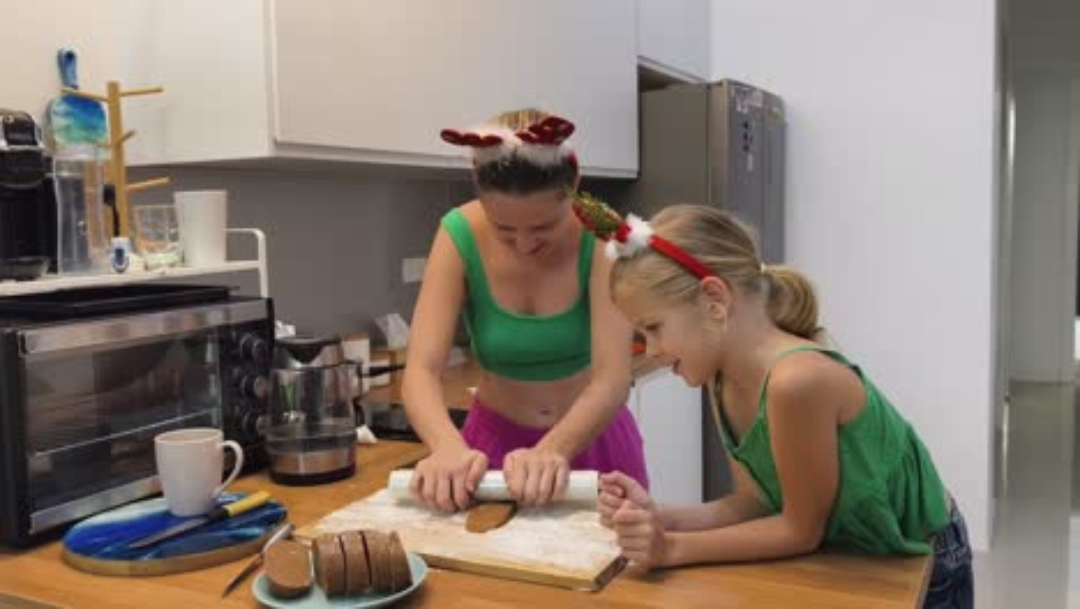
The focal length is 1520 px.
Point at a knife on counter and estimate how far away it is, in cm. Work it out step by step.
Position in the image: (204, 520)
Edge pixels: (130, 547), (268, 494)
Size in the image = sqrt((268 - 130)**2 + (547 - 494)**2) = 148 px
Physical size ~ 19.1 cm
Depth = focal length * physical size / size in the image = 1520 * 19.1 / 148 = 196.2 cm
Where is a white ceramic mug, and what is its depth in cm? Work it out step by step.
Position in the image: (195, 469)
Edge pixels: (181, 515), (204, 427)
Size in the image = sqrt((204 - 181)**2 + (515 - 427)**2) = 91 px
Physical size ~ 11.5 cm
Depth = focal length * physical size / size in the image = 1520 * 11.5 / 91 = 192.1 cm
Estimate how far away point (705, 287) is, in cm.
183.3
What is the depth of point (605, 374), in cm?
218.2
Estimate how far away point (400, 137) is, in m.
2.653
